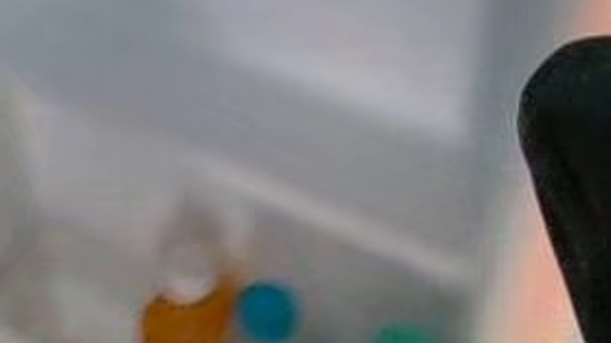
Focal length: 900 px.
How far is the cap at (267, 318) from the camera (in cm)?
45.8
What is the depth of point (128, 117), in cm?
37.7
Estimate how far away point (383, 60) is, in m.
0.350
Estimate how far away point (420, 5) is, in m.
0.327
